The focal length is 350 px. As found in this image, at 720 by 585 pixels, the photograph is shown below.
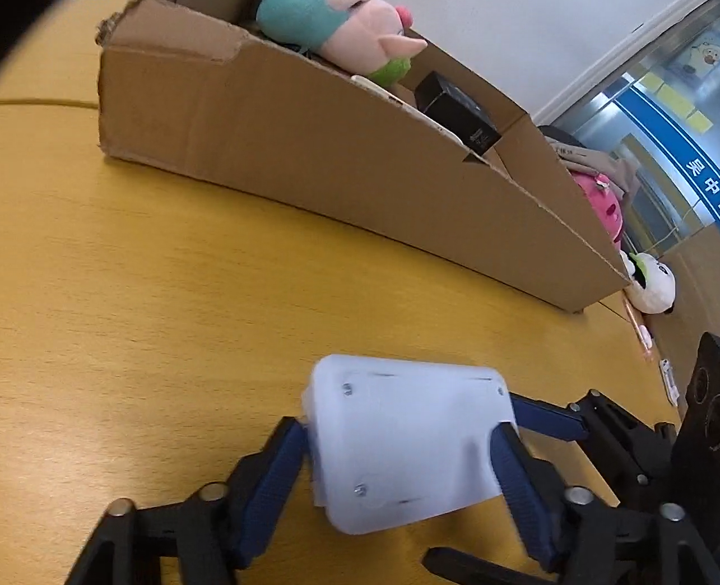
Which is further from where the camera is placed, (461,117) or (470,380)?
(461,117)

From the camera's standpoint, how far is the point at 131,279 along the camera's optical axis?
0.387 feet

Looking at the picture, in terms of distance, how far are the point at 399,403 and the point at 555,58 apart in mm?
1175

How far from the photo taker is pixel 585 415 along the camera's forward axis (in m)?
0.16

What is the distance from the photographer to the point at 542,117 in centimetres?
96.0

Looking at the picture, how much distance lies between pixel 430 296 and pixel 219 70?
166 millimetres

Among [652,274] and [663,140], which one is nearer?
[652,274]

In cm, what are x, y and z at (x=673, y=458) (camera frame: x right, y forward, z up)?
(15.8, 10.4, -7.9)

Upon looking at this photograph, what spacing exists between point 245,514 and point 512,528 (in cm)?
15.4

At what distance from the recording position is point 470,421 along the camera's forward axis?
132 mm

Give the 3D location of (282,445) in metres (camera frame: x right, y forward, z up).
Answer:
(-0.024, 0.092, -0.044)

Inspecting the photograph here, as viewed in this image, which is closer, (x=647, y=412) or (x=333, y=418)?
(x=333, y=418)

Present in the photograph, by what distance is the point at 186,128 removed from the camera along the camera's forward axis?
0.409ft

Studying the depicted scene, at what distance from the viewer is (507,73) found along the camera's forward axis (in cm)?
84.1

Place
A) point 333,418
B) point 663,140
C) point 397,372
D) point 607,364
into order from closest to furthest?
point 333,418
point 397,372
point 607,364
point 663,140

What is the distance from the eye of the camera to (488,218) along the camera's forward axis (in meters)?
0.19

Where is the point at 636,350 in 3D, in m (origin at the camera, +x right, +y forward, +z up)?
(0.481, 0.455, -0.088)

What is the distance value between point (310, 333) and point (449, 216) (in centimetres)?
10.1

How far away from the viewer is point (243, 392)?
12.0 cm

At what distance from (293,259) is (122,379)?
0.319 feet

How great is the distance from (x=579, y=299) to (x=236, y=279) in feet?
1.00

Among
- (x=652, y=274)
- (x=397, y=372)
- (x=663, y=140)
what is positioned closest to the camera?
(x=397, y=372)

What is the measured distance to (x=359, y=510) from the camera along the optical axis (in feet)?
0.30
